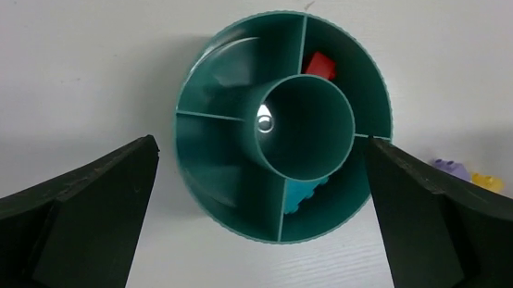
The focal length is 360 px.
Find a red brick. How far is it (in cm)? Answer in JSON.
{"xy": [321, 66], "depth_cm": 27.8}
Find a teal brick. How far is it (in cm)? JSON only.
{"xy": [299, 198], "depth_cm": 26.7}
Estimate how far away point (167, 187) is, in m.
0.296
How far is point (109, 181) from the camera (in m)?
0.109
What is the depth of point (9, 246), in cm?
6.9
